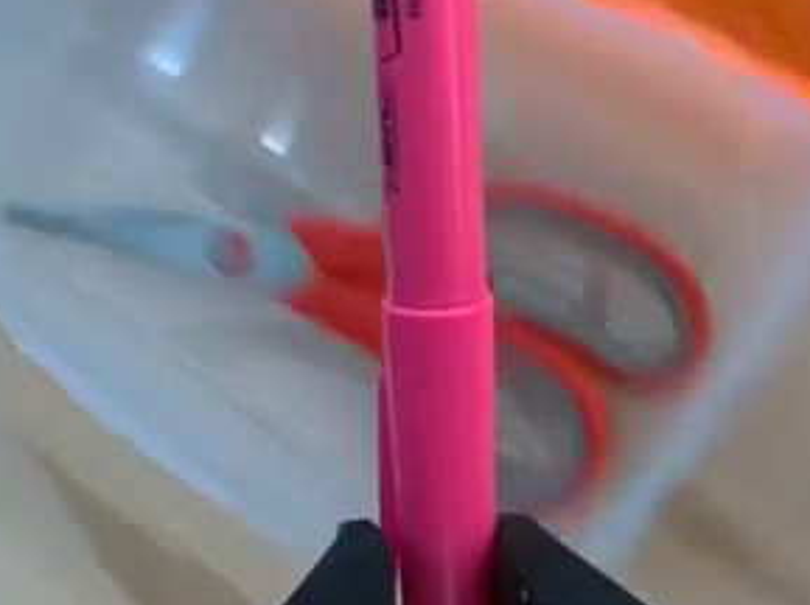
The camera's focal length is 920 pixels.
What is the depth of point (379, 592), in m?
0.084
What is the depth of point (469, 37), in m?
0.087
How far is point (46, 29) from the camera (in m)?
0.268
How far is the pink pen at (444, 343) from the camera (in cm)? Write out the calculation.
Real size ≈ 1.2 cm
Endpoints: (378, 345), (493, 342)
Apparent size = √((493 − 378)² + (345 − 342)²) = 115 px
Depth = focal length × real size / apparent size = 920 × 1.2 / 115 = 9.6 cm
